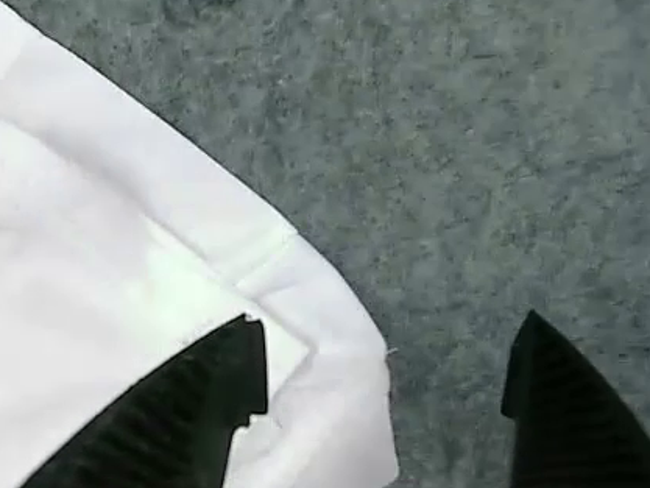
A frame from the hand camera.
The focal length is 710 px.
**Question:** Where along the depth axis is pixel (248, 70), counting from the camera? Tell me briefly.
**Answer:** The picture puts pixel (248, 70) at a depth of 20.8cm.

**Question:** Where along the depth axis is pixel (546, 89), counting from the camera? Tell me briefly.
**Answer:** The picture puts pixel (546, 89) at a depth of 22.4cm.

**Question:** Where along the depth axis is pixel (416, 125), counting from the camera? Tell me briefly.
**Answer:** The picture puts pixel (416, 125) at a depth of 21.9cm.

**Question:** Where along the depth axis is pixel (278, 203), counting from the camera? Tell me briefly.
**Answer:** The picture puts pixel (278, 203) at a depth of 21.5cm.

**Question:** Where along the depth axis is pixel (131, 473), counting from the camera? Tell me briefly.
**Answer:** The picture puts pixel (131, 473) at a depth of 9.3cm.

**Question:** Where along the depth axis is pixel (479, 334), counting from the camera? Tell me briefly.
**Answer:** The picture puts pixel (479, 334) at a depth of 23.1cm.

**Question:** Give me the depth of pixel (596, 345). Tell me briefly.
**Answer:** Pixel (596, 345) lies at roughly 23.9cm from the camera.

